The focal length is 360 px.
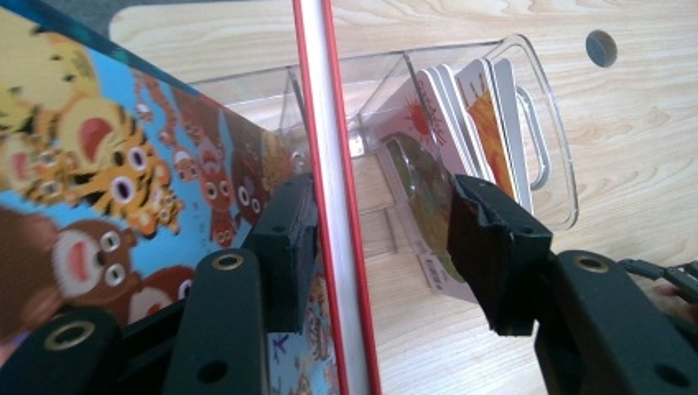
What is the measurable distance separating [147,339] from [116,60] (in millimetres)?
109

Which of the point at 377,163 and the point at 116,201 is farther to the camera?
the point at 377,163

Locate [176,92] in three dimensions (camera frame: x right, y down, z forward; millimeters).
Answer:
(-78, -48, 162)

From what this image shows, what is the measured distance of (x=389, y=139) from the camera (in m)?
0.303

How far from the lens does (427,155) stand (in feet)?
0.832

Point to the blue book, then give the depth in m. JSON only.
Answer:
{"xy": [124, 165], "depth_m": 0.119}

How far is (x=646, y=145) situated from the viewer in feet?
1.482

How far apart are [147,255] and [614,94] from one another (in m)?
0.543

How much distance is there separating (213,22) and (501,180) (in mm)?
298

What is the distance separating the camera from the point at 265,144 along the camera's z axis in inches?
10.75

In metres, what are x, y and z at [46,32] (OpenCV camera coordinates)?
(-0.088, -0.048, 0.104)

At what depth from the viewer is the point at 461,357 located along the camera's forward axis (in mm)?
360

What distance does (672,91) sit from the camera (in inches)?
18.64

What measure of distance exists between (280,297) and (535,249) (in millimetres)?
56

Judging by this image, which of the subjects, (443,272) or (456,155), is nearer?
(456,155)

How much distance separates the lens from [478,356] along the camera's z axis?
0.365 m

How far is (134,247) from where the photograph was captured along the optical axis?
115 mm

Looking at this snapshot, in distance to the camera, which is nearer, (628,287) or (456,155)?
(628,287)
